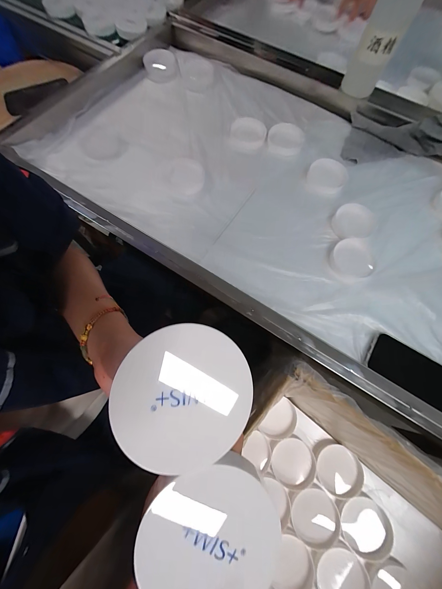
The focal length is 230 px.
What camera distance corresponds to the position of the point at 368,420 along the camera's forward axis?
0.816ft

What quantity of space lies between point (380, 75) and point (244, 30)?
0.369 m

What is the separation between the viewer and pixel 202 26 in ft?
1.879

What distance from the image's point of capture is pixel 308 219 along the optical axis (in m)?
0.437

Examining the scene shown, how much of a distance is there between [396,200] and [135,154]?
1.796 feet

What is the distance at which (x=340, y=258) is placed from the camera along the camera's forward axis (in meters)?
0.402

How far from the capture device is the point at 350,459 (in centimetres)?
41.1

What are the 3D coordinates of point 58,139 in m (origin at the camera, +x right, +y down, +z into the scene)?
(-0.354, -0.337, 0.490)

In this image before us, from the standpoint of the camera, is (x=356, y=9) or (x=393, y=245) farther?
(x=356, y=9)

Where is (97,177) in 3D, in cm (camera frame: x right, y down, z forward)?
(-25.2, -24.0, 45.9)

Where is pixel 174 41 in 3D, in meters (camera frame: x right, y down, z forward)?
(-0.128, -0.692, 0.617)

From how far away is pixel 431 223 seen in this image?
17.31 inches

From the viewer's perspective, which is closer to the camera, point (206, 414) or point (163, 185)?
point (206, 414)

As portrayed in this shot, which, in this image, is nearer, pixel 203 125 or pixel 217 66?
pixel 203 125

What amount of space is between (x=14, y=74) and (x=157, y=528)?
108.0 centimetres

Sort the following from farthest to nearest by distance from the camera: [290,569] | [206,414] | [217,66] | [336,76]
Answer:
1. [217,66]
2. [336,76]
3. [290,569]
4. [206,414]

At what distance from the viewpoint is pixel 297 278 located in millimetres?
392

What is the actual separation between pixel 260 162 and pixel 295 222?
0.160m

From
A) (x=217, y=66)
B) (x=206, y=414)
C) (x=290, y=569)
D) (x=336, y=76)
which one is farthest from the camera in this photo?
(x=217, y=66)

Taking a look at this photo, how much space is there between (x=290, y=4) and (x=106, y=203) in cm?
83.2

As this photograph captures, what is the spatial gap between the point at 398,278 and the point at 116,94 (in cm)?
74.1

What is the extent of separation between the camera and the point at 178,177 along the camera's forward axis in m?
0.457

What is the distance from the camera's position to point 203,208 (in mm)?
439
